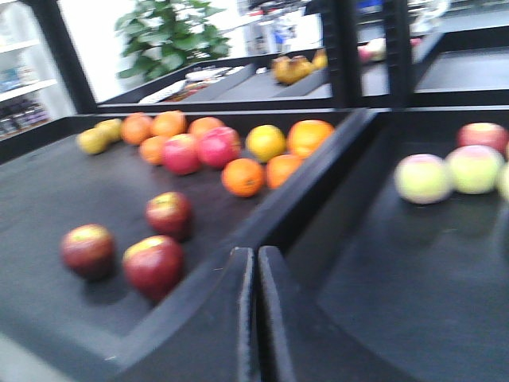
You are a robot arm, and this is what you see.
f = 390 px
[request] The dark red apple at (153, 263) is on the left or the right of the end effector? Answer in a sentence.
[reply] For the dark red apple at (153, 263), it's left.
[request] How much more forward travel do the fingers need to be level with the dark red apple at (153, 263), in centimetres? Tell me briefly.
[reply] Still 32.7cm.
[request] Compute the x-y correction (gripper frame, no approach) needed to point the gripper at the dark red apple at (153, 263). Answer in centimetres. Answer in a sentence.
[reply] It's 12.3cm to the left and 20.7cm down.
